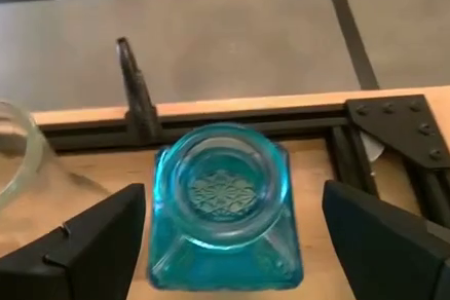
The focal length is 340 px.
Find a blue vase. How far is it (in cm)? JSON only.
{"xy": [223, 240], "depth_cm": 10.2}
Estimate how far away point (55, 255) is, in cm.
6.1
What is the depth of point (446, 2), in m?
1.545
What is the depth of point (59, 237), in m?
0.069
